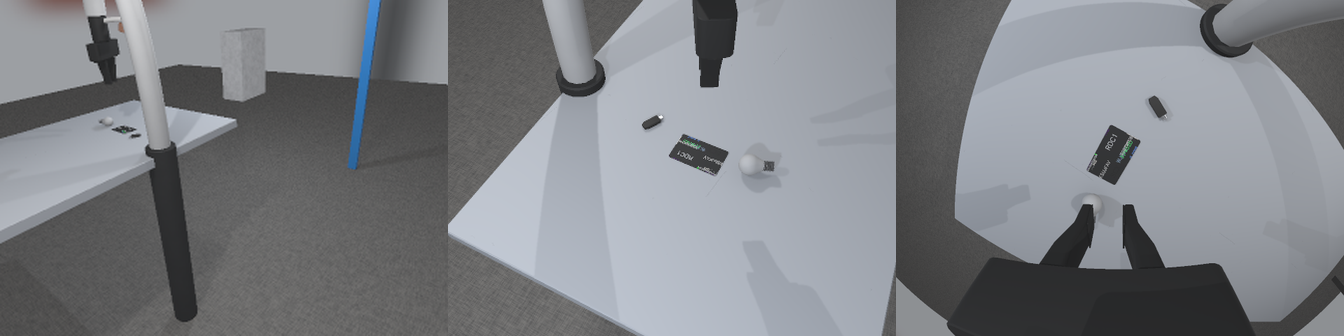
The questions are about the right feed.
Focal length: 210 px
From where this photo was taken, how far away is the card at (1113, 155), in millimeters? Maybe 329 millimeters.
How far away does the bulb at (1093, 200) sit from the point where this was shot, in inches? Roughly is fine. The depth is 13 inches.
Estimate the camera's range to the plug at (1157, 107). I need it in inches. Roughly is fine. 12 inches, roughly.
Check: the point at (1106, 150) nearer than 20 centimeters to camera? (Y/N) N.
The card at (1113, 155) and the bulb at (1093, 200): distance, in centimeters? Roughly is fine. Roughly 8 centimeters in a straight line.
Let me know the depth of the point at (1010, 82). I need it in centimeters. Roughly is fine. About 30 centimeters from the camera.
